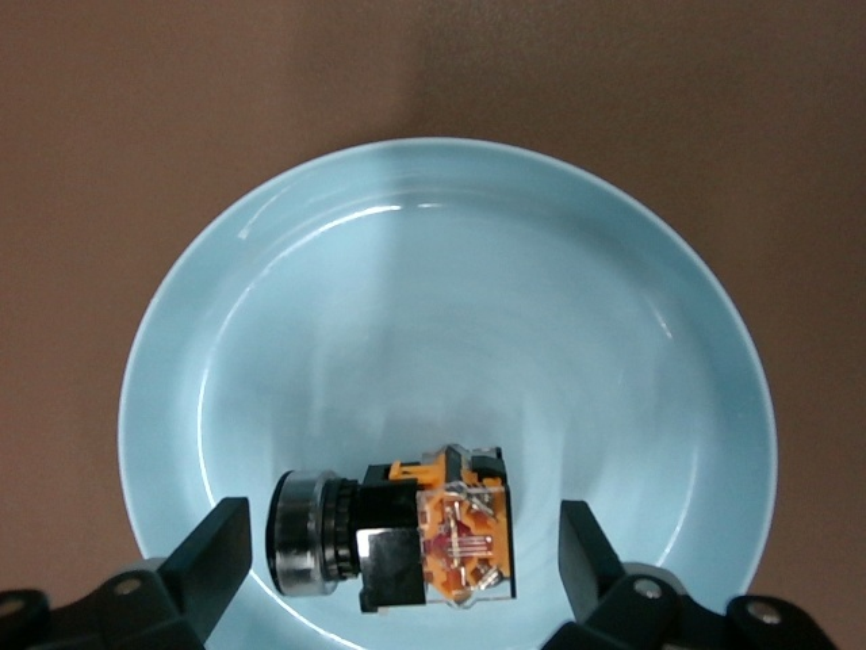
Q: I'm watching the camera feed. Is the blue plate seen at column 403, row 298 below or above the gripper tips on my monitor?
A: above
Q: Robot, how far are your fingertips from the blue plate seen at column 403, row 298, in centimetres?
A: 7.2 centimetres
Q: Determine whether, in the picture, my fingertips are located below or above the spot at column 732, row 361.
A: below
